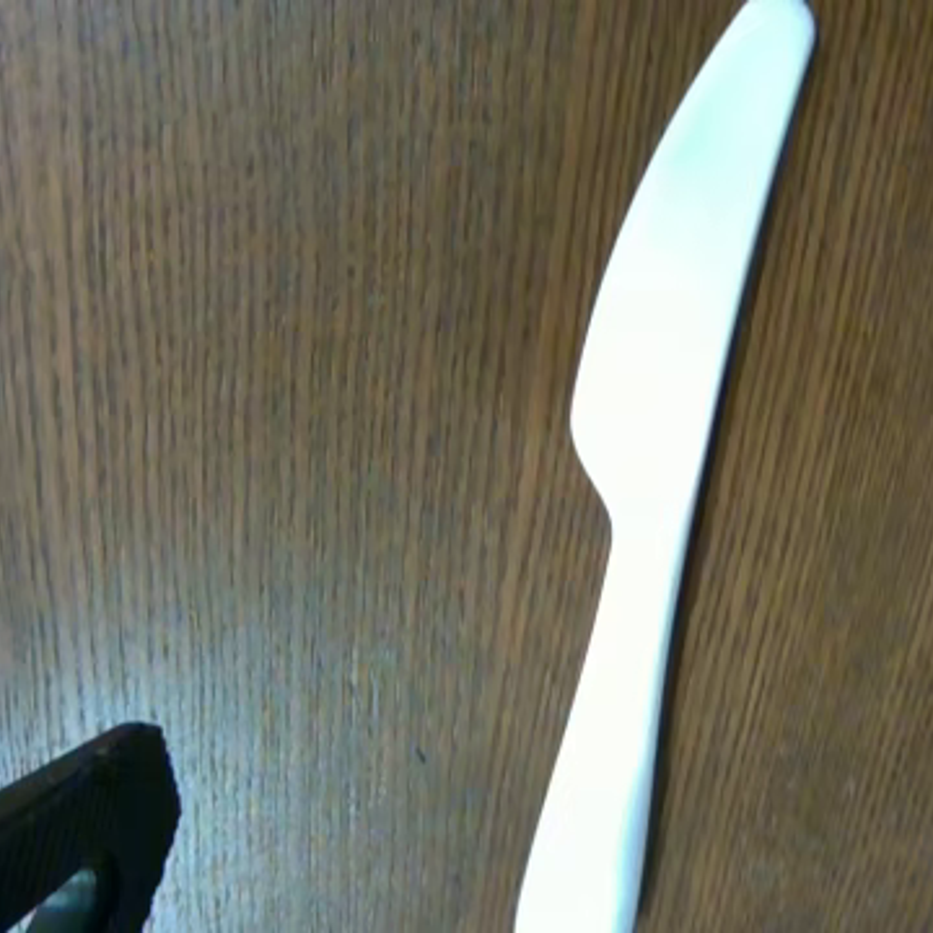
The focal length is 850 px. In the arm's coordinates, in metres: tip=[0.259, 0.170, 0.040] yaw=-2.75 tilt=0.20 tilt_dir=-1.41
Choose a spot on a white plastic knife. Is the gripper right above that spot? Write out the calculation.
White plastic knife: at (651, 467)
Going straight down, the gripper lands at: (558, 586)
Error right in the image ≈ 0.015 m
Error up in the image ≈ 0.023 m
Image right, in the arm's axes = (cos(yaw), sin(yaw)) = (cos(-2.75), sin(-2.75)) = (-0.924, -0.382)
Image up, in the arm's axes = (-sin(yaw), cos(yaw)) = (0.382, -0.924)
Move = error right × image right + error up × image up = 0.015 × (-0.924, -0.382) + 0.023 × (0.382, -0.924) = (-0.005, -0.027) m
Target = tip + move = (0.259, 0.170) + (-0.005, -0.027) = (0.254, 0.143) m
Length of the move = √((-0.005)² + (-0.027)²) = 0.027 m
Lined up (within 0.02 m)? 0.027 ≥ 0.02, so no
